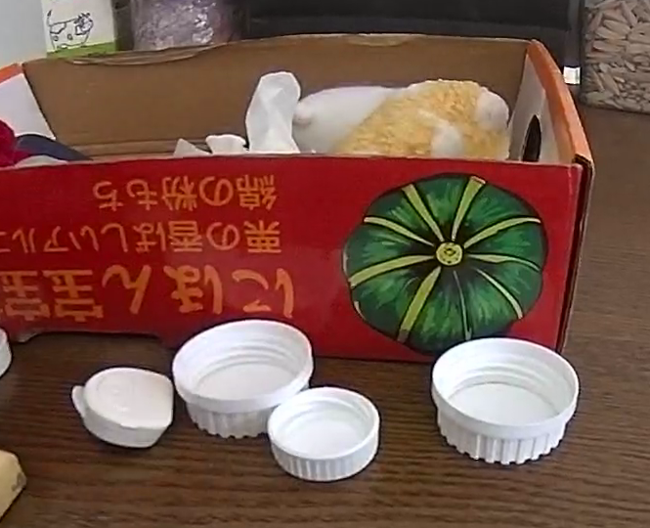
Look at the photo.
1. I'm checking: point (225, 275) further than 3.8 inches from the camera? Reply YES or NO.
YES
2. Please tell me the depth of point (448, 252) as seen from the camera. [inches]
8
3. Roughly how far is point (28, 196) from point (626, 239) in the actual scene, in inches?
10
